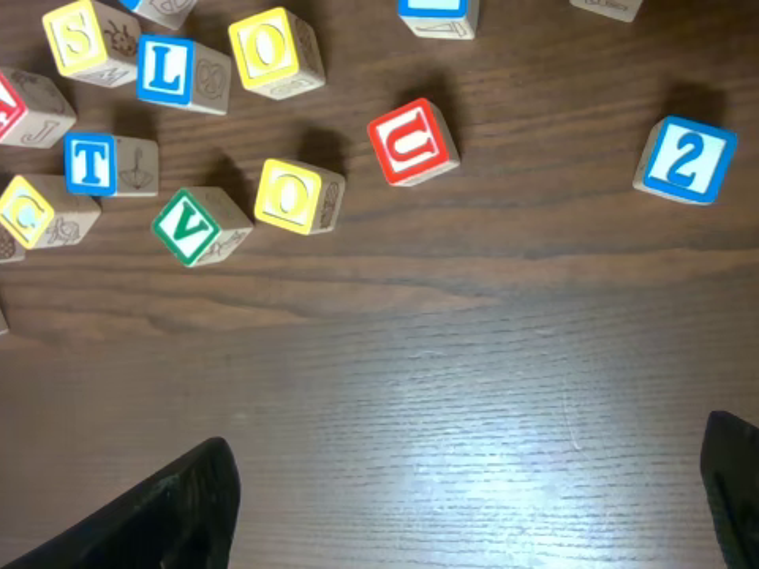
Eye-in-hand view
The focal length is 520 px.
Prompt: If some code reports x(the blue block near x=90, y=149) > x(the yellow cube near x=298, y=204) for this photo, which way across the image, right or left, does its x-axis run?
Response: left

Prompt: If I draw an arrow from the yellow block near x=263, y=32 to the gripper, does it point right or left?
Response: right

Prompt: Measured horizontally, which side edge of the photo is a shorter distance from the yellow block near x=263, y=32: right or left?
Response: left

Prompt: If the blue block near x=90, y=149 were stacked directly on top of the yellow cube near x=298, y=204, which way would the blue block near x=90, y=149 have to shift sideways in the image: right or left?
Response: right

Prompt: If the picture were mirrored top-to-bottom, would the yellow cube near x=298, y=204 then sit nearer the top edge than the yellow block near x=263, y=32?
Response: yes

